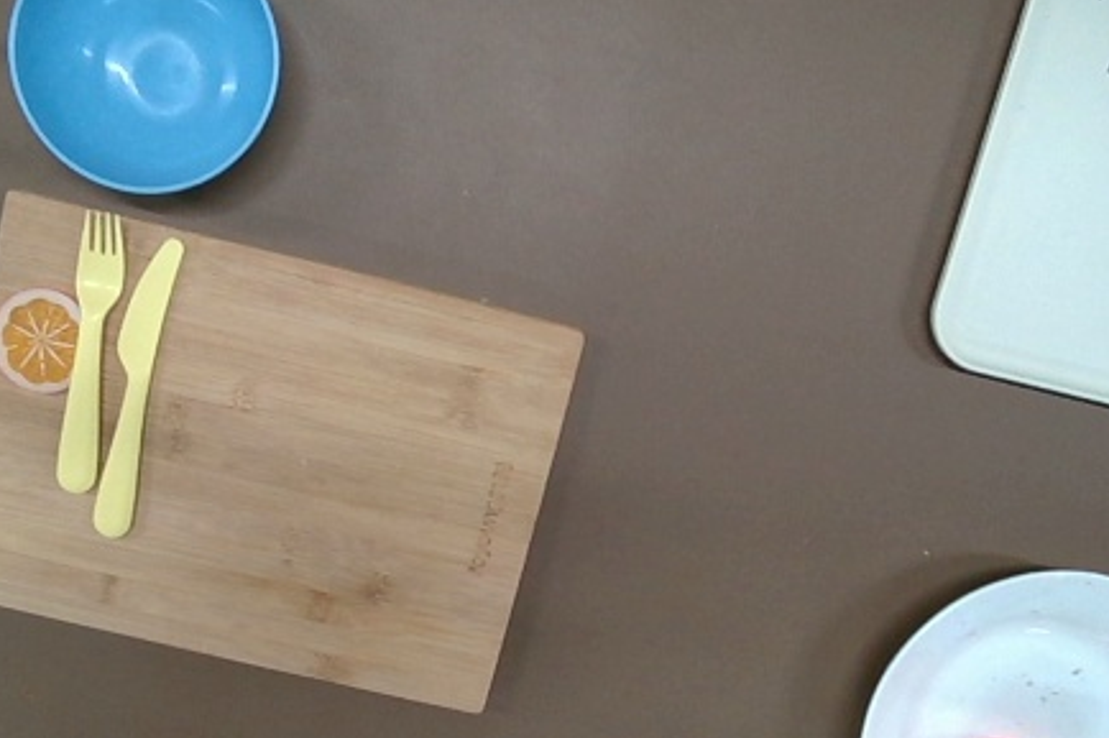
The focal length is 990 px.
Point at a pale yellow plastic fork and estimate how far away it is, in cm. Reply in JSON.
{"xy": [98, 279], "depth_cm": 54.2}
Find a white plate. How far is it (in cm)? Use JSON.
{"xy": [1077, 667], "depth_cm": 60.8}
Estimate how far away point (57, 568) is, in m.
0.571
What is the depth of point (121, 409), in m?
0.556
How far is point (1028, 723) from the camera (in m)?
0.613
